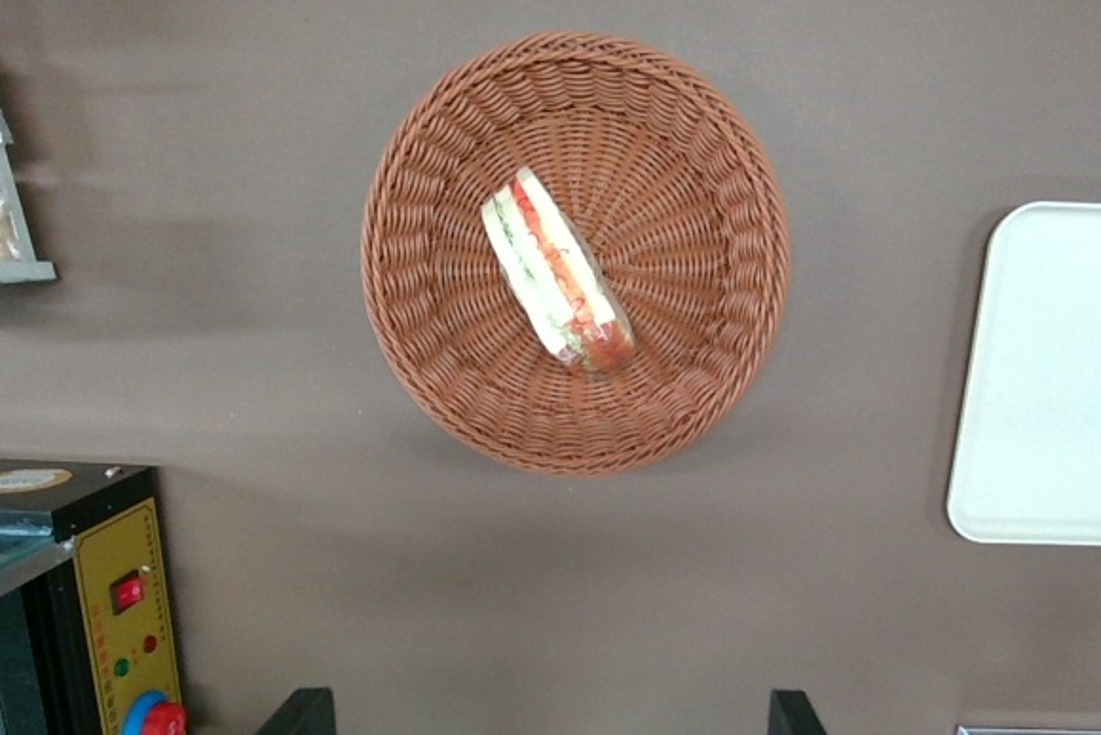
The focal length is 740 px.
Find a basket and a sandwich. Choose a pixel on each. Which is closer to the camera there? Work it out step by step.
Basket: pixel (693, 361), depth ≈ 55.7 cm
Sandwich: pixel (555, 270), depth ≈ 46.3 cm
Depths: 46.3 < 55.7
Closer: sandwich
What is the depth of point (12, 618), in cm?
48.1
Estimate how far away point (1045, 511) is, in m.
0.603
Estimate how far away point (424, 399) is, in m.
0.530
